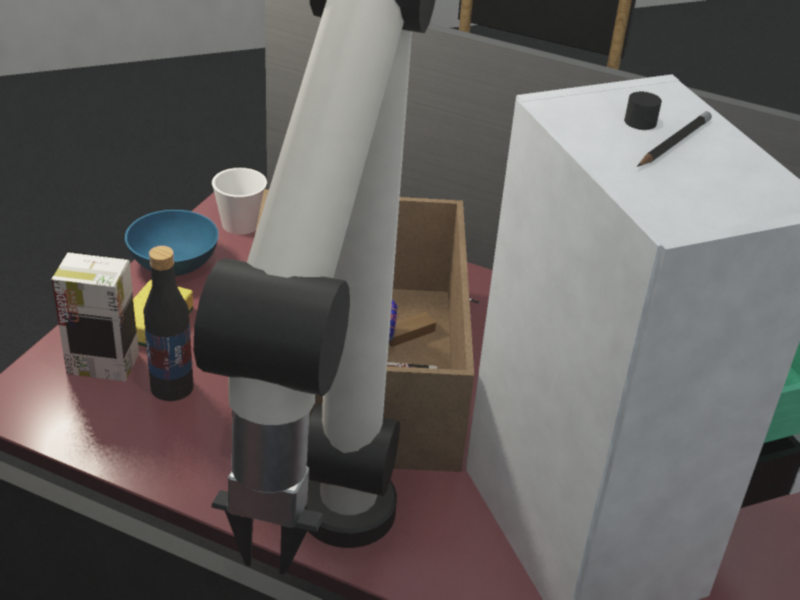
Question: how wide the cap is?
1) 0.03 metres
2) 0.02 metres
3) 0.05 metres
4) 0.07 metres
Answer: 1) 0.03 metres

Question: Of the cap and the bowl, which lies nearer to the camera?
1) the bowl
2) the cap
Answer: 2) the cap

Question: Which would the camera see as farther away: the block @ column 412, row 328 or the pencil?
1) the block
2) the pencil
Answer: 1) the block

